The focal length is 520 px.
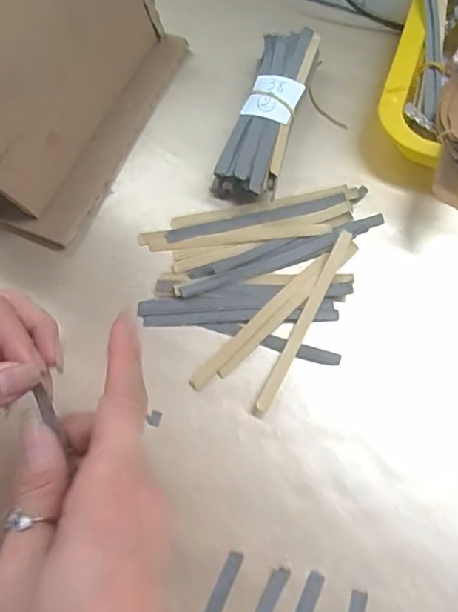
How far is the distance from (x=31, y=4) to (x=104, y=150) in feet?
0.388

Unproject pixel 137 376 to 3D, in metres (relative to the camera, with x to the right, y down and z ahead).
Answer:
(-0.039, 0.028, 0.238)

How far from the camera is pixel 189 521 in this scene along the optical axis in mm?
341

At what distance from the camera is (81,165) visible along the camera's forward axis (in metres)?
0.387

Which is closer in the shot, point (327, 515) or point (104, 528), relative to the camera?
point (104, 528)

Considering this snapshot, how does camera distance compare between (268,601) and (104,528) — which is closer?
(104,528)

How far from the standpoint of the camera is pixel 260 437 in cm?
35.2

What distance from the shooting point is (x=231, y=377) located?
1.186ft

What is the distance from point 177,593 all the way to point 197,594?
0.037 ft

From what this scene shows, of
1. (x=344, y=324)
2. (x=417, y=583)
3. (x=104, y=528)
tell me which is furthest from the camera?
(x=344, y=324)

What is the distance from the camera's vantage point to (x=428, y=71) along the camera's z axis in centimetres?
38.2

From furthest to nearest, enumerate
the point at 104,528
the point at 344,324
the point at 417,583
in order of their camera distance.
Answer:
the point at 344,324 > the point at 417,583 > the point at 104,528

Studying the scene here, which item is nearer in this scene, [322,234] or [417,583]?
[417,583]

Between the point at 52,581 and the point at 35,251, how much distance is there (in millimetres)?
240

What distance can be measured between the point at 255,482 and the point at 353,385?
0.282 ft

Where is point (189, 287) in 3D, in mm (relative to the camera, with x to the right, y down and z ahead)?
(-27, -16, 369)

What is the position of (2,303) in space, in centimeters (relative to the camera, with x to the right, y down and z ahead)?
(-11.0, -0.4, 26.3)

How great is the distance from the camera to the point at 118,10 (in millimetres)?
373

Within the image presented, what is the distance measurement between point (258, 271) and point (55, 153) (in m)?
0.169

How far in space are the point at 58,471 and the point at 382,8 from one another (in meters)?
0.428

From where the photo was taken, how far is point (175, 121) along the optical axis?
16.07 inches

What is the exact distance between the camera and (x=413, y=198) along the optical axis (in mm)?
386

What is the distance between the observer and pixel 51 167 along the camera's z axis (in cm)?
37.0
